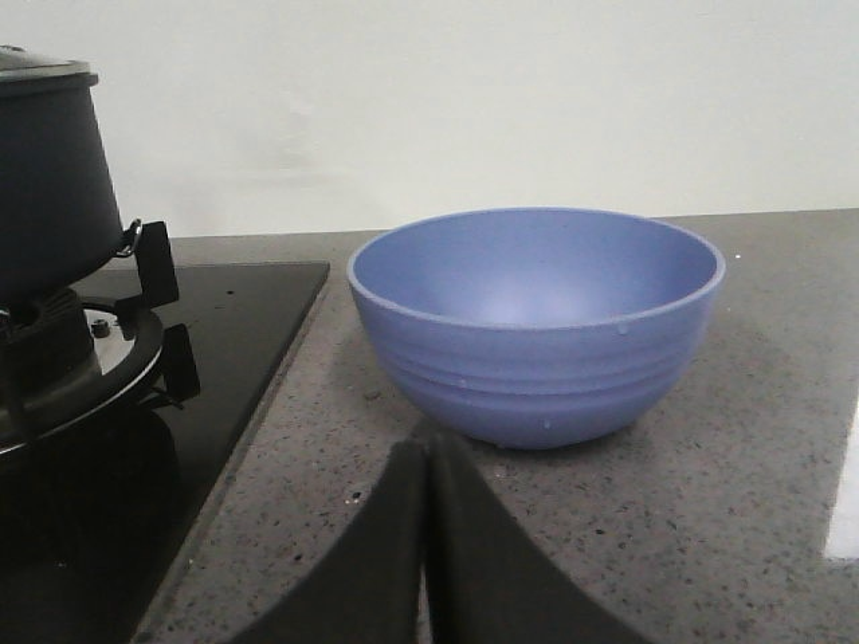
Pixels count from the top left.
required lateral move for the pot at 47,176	left
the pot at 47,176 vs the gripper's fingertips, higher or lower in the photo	higher
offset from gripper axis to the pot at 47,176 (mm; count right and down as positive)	-156, -26
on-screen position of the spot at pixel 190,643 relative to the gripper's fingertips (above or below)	below
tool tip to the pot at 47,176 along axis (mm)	176
